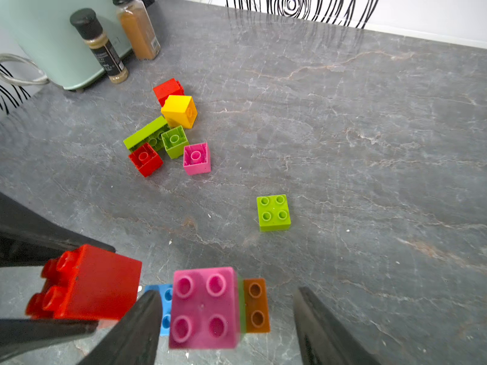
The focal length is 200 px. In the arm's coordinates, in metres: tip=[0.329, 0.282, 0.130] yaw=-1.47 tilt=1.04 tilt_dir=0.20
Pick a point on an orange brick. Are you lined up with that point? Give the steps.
Orange brick: pixel (254, 285)
Spot straight below the gripper: (228, 298)
Error right in the image ≈ 0.012 m
Error up in the image ≈ 0.009 m
Image right, in the arm's axes = (cos(yaw), sin(yaw)) = (cos(-1.47), sin(-1.47)) = (0.101, -0.995)
Image up, in the arm's axes = (-sin(yaw), cos(yaw)) = (0.995, 0.101)
Move = error right × image right + error up × image up = 0.012 × (0.101, -0.995) + 0.009 × (0.995, 0.101) = (0.010, -0.011) m
New position = tip + move = (0.329, 0.282) + (0.010, -0.011) = (0.339, 0.271) m
Length of the move = √(0.010² + (-0.011)²) = 0.015 m
Lined up (within 0.02 m)? 0.015 < 0.02, so yes
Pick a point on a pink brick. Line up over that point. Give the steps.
Pink brick: pixel (205, 326)
Spot straight below the gripper: (228, 298)
Error right in the image ≈ -0.010 m
Error up in the image ≈ -0.010 m
Image right, in the arm's axes = (cos(yaw), sin(yaw)) = (cos(-1.47), sin(-1.47)) = (0.101, -0.995)
Image up, in the arm's axes = (-sin(yaw), cos(yaw)) = (0.995, 0.101)
Move = error right × image right + error up × image up = -0.010 × (0.101, -0.995) + (-0.010) × (0.995, 0.101) = (-0.011, 0.009) m
New position = tip + move = (0.329, 0.282) + (-0.011, 0.009) = (0.318, 0.291) m
Length of the move = √((-0.011)² + 0.009²) = 0.014 m
Lined up before moving (within 0.02 m)? 0.014 < 0.02, so yes
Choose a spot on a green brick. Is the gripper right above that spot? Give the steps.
Green brick: pixel (272, 206)
Spot straight below the gripper: (228, 298)
Error right in the image ≈ 0.032 m
Error up in the image ≈ 0.089 m
Image right, in the arm's axes = (cos(yaw), sin(yaw)) = (cos(-1.47), sin(-1.47)) = (0.101, -0.995)
Image up, in the arm's axes = (-sin(yaw), cos(yaw)) = (0.995, 0.101)
Move = error right × image right + error up × image up = 0.032 × (0.101, -0.995) + 0.089 × (0.995, 0.101) = (0.092, -0.023) m
New position = tip + move = (0.329, 0.282) + (0.092, -0.023) = (0.421, 0.259) m
Length of the move = √(0.092² + (-0.023)²) = 0.095 m
Lined up (within 0.02 m)? 0.095 ≥ 0.02, so no
